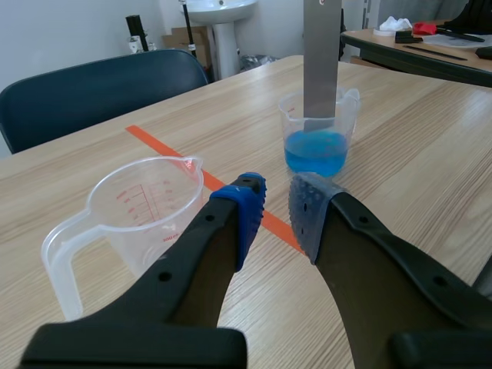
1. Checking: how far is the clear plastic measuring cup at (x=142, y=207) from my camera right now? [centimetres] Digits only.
28.7
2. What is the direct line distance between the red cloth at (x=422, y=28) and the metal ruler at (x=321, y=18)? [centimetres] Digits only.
77.4
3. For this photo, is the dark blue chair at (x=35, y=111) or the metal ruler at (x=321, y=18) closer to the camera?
metal ruler
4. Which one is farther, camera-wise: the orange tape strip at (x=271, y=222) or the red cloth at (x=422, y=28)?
red cloth
